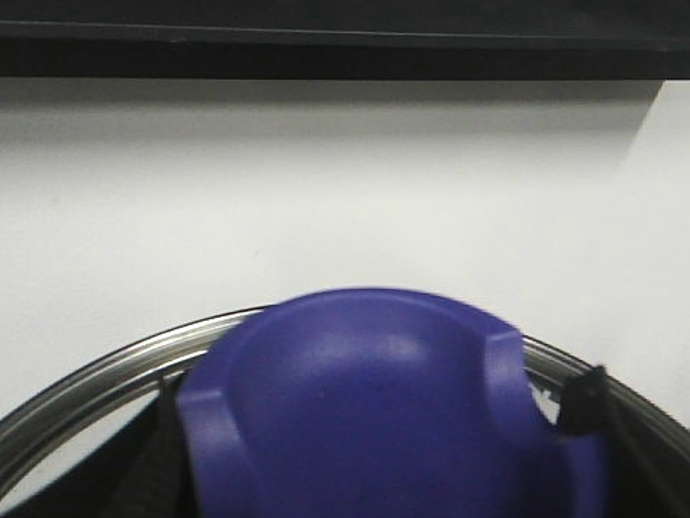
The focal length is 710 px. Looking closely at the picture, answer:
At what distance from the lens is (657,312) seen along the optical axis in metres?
0.520

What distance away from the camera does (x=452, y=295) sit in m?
0.465

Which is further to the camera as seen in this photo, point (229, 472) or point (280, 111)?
point (280, 111)

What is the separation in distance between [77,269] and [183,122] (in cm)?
9.6

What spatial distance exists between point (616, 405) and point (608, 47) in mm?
293

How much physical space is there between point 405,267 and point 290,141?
0.365 ft

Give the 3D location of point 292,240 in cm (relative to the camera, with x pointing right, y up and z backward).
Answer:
(-3.1, 1.1, -41.7)

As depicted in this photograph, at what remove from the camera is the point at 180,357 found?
0.182 metres

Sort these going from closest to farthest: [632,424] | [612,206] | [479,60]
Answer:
[632,424], [479,60], [612,206]

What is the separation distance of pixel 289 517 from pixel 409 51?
25.8 cm

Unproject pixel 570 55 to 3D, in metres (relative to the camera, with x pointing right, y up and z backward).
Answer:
(0.112, 0.101, -0.344)

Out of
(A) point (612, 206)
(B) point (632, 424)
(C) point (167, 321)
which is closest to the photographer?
(B) point (632, 424)

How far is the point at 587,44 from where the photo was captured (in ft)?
1.126

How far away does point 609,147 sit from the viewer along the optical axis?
1.465 feet

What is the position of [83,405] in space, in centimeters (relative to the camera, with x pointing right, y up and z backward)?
(-5.8, -3.3, -16.8)

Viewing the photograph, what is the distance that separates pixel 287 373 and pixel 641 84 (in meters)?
0.394

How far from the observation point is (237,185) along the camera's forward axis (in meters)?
0.394

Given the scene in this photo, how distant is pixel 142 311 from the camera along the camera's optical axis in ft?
1.341

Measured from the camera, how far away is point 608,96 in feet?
1.412

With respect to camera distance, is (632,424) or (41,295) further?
(41,295)

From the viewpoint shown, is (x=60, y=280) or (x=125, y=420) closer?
(x=125, y=420)

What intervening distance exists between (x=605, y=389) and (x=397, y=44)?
0.792 ft

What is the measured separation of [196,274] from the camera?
40.9 cm
